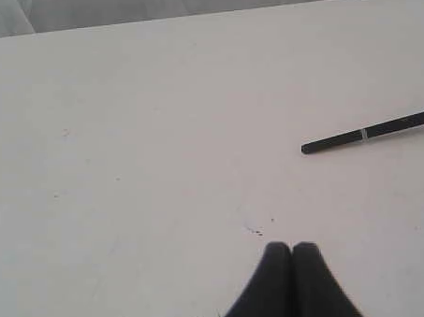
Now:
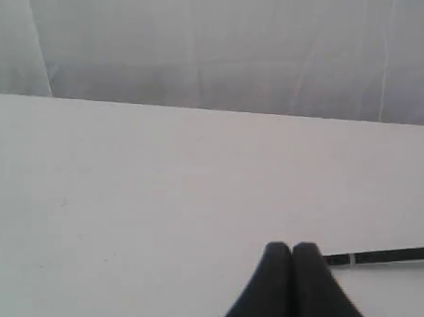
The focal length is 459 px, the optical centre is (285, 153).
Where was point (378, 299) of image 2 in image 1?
[395, 166]
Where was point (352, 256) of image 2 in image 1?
[363, 131]
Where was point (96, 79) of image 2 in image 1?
[73, 5]
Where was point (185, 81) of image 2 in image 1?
out of view
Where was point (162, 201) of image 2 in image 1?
[163, 113]
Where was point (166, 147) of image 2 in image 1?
[157, 60]
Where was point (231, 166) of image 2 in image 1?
[228, 67]
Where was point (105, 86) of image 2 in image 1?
[84, 11]
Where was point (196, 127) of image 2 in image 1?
[185, 35]
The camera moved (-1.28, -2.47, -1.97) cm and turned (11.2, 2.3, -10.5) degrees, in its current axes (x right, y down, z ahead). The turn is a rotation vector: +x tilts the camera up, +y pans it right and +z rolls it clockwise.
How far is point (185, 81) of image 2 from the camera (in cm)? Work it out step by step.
In image 1: out of view, so can't triangulate
Depth by eye ≈ 79.5 cm
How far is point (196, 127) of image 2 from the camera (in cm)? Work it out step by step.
In image 1: (185, 35)
Lens distortion: small
Without the rotation = (185, 35) rotated by (-11.2, -2.3, 10.5) degrees = (184, 109)
Parallax in y = 109 − 127 = -18 px
Pixels from centre = 109 − 153 = -44 px
Depth = (focal length × move down − pixels from centre × move ahead) ÷ parallax = (459 × (-2.47) − (-44) × (-1.97)) ÷ (-18) = (-1133.73 − 86.68) ÷ (-18) = -1220.41 ÷ (-18) = 67.8 cm
